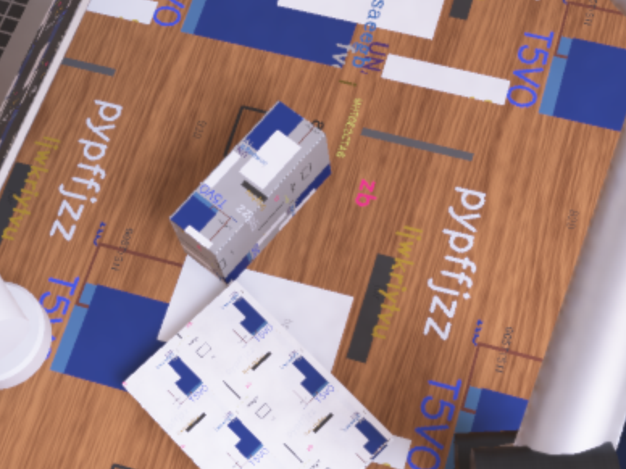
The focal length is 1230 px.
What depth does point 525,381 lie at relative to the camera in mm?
1180

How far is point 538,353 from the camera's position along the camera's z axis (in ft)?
3.902

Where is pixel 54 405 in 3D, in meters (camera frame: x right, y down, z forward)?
(-0.253, 0.167, 1.206)

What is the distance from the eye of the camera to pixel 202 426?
3.821 ft

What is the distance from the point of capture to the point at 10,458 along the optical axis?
1189 mm

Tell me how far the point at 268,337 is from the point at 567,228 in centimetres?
31.9

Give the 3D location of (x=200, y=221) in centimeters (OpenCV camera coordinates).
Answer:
(-10.6, -1.2, 116.7)

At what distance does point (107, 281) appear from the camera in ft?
4.103

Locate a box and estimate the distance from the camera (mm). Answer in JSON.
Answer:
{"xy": [252, 192], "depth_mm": 1174}

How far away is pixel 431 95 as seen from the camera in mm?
1302

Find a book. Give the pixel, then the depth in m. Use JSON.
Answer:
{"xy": [258, 415], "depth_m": 1.165}

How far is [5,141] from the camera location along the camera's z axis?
114.4cm

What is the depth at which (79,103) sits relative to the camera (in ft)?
4.363
